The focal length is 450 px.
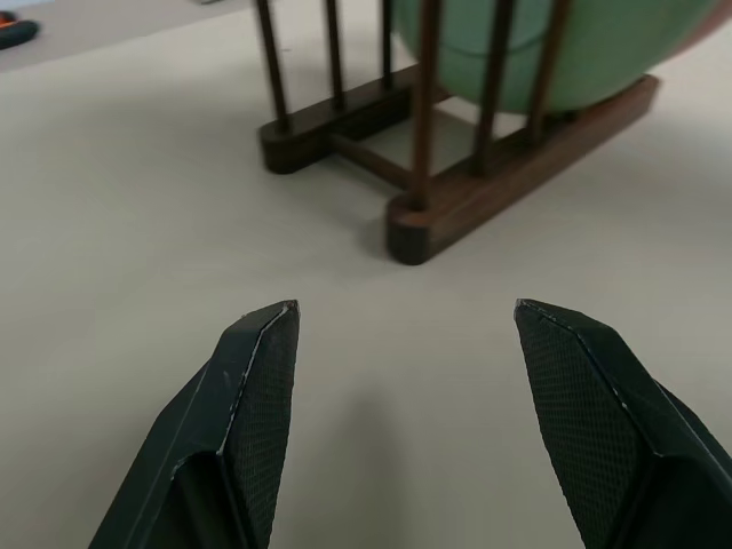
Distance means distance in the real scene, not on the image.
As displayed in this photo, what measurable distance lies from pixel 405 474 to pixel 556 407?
1.98 inches

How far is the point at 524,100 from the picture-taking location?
204mm

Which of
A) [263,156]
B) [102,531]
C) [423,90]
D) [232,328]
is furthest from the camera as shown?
[263,156]

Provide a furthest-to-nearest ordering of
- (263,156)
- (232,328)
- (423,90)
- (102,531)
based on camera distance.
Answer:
(263,156), (423,90), (232,328), (102,531)

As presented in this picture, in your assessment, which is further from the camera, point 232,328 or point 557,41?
point 557,41

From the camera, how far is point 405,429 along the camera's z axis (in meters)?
0.128

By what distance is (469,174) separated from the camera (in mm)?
200

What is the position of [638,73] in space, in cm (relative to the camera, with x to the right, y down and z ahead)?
(11.4, -8.5, 18.6)

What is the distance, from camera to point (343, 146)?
23.4cm

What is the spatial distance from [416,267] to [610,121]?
15.0cm

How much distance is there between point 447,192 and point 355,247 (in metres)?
0.047

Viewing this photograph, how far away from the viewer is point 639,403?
6.3cm

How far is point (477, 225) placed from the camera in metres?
0.203

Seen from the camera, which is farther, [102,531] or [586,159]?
[586,159]

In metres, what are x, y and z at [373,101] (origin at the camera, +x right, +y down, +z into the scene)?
(0.004, -0.098, 0.252)

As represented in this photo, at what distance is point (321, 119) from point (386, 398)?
16.1 centimetres

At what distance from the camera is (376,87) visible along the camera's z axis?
26.5cm

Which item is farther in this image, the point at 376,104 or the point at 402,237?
the point at 376,104

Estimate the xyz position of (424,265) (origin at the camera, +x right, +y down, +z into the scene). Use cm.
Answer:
(2.5, -0.4, 19.2)

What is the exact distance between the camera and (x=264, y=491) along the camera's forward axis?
7.2 cm

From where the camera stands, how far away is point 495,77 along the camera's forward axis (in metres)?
0.172

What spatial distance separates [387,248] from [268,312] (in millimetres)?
111
